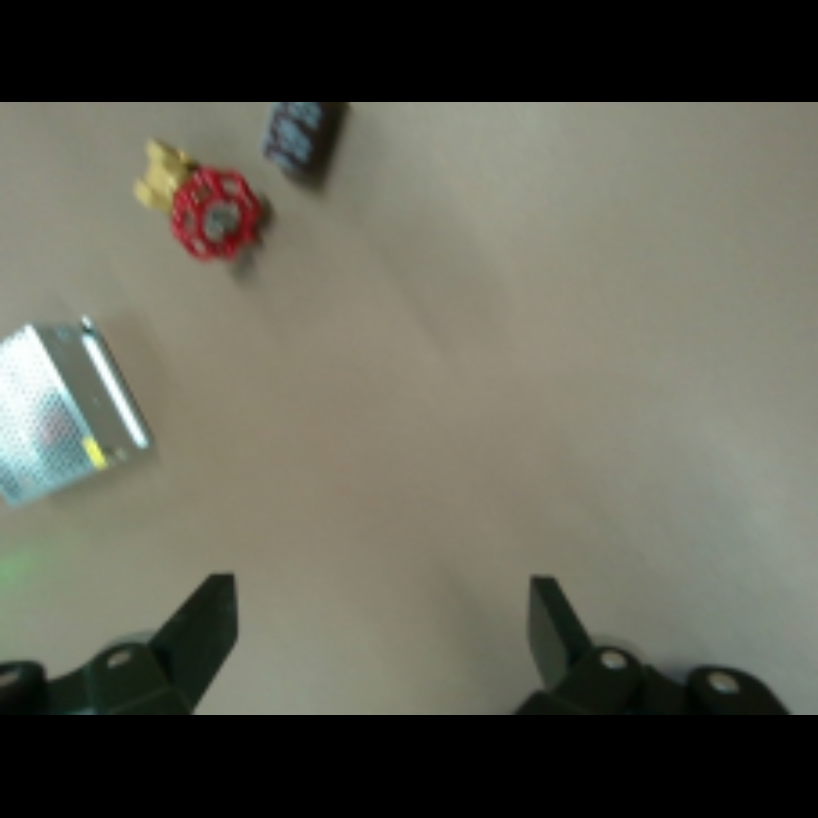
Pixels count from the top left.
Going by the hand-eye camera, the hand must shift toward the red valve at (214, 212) up.
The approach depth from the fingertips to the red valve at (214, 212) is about 11.6 cm.
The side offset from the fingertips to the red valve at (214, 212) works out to 9.7 cm to the left.
